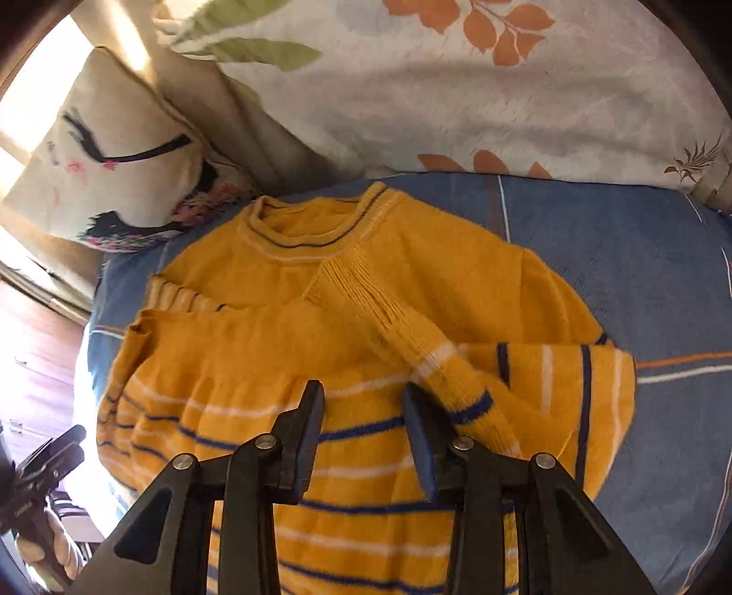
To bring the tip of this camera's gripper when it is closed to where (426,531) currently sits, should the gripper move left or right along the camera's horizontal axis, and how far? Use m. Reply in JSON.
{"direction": "right", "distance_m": 0.025}

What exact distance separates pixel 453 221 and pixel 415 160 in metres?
0.079

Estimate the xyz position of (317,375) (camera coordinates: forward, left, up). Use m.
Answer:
(0.136, 0.021, -0.030)

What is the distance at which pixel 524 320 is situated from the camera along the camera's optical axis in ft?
0.399

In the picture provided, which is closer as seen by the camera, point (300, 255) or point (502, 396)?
point (502, 396)

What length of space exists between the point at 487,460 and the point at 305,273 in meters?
0.145

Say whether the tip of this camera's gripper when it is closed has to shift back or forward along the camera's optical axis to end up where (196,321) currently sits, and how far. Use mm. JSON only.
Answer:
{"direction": "forward", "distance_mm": 43}

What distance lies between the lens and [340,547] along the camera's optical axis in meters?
0.091

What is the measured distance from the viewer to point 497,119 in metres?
0.131

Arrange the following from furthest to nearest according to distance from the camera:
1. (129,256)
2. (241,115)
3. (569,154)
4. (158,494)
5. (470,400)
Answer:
(129,256)
(241,115)
(569,154)
(470,400)
(158,494)

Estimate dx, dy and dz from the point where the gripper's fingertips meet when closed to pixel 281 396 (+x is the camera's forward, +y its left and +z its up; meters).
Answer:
(0.008, 0.041, -0.005)

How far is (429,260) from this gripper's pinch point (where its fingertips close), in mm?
74

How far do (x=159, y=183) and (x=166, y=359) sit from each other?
0.678 ft

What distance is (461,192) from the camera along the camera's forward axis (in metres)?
0.177

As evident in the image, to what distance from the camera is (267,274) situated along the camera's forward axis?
0.606 ft

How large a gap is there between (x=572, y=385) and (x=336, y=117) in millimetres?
215

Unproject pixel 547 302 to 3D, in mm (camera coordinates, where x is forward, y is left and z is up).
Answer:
(117, -92, 6)

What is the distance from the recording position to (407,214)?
0.158 metres

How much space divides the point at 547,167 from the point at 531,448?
0.595 feet

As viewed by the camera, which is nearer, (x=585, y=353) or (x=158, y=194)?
(x=585, y=353)

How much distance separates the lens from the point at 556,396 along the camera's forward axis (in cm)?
9.5

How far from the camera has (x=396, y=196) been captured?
16.7 centimetres

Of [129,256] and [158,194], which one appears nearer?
[158,194]

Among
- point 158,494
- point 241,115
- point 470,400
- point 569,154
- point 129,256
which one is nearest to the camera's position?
point 158,494

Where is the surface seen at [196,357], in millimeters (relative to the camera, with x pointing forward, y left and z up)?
(164, 108, -29)

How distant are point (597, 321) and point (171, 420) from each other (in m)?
0.271

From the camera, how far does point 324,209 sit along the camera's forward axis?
0.198 m
